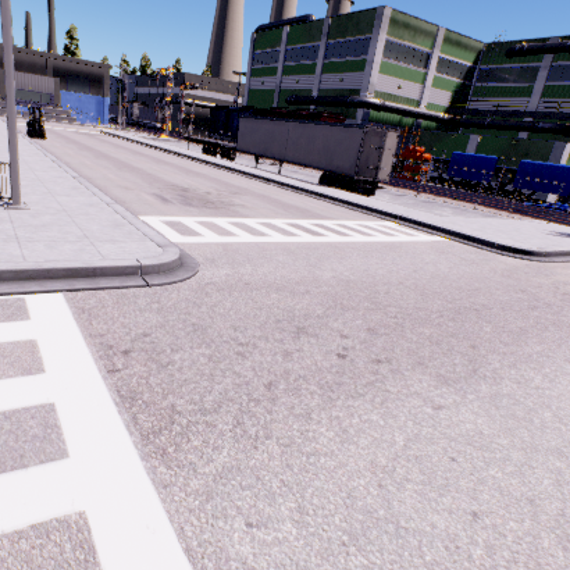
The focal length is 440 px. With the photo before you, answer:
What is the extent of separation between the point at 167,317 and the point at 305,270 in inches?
164

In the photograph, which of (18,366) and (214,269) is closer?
(18,366)

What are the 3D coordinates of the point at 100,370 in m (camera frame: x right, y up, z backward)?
(-2.04, -0.95, -4.73)

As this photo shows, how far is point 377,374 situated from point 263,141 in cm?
3080

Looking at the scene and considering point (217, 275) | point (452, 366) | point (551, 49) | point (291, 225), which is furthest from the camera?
point (551, 49)

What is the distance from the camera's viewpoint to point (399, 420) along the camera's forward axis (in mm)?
4818

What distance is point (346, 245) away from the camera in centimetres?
1298

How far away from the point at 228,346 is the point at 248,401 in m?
1.24

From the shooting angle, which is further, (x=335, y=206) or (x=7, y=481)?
(x=335, y=206)

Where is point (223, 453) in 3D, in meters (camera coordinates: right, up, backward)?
(-0.55, -1.49, -3.82)

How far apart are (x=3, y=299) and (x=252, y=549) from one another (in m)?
5.10

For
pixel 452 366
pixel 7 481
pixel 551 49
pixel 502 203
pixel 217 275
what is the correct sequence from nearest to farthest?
1. pixel 7 481
2. pixel 452 366
3. pixel 217 275
4. pixel 502 203
5. pixel 551 49

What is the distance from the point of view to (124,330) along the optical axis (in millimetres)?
5736

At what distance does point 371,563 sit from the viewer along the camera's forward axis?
10.0ft

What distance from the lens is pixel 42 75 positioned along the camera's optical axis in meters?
71.2

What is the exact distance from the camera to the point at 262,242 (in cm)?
1173

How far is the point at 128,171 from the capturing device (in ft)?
72.6

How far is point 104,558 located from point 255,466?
4.57 ft

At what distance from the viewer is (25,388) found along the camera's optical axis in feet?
13.8

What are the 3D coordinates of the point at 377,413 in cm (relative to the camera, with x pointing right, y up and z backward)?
(99, -141, -487)

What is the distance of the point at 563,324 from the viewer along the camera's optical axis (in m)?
8.99

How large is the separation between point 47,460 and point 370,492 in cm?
265

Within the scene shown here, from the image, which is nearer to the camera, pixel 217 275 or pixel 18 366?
pixel 18 366
